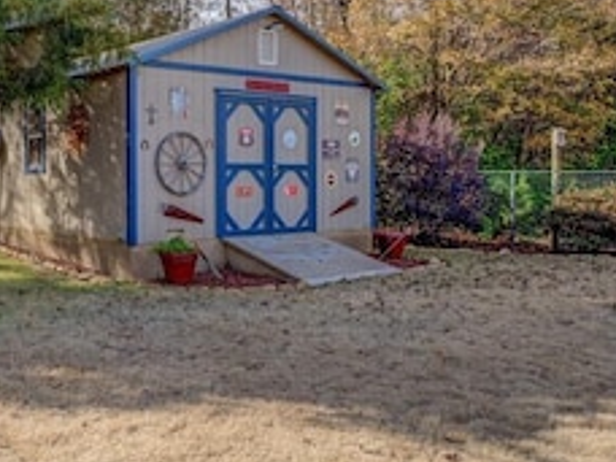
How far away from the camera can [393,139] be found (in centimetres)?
1374

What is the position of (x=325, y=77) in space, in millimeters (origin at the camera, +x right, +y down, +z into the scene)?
(213, -2141, 11377)

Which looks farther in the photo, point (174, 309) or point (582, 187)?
point (582, 187)

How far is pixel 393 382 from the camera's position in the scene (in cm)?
552

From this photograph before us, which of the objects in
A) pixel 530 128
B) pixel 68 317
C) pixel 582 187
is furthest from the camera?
pixel 530 128

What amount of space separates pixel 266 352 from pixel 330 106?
19.6 ft

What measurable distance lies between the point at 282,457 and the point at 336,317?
3.61 metres

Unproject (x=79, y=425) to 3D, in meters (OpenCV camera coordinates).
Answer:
(-1.21, 1.00, 4.39)

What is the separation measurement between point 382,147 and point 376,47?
249cm

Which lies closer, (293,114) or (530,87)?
(293,114)

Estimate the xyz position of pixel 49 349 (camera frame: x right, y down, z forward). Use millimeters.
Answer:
(-1885, 850, 5991)

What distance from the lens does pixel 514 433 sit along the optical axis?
4.66 m

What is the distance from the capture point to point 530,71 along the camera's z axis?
49.1ft

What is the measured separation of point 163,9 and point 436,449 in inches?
694

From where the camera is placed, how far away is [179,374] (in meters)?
5.48

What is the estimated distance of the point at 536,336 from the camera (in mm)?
7085

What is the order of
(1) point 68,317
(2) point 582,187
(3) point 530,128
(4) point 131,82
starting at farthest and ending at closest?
1. (3) point 530,128
2. (2) point 582,187
3. (4) point 131,82
4. (1) point 68,317

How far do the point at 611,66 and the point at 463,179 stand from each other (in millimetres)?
3868

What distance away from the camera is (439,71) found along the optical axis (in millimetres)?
15375

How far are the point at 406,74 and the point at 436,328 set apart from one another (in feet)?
29.9

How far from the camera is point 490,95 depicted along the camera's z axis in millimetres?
15431

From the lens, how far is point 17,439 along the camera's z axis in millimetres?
4140

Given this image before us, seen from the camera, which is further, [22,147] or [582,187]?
[582,187]
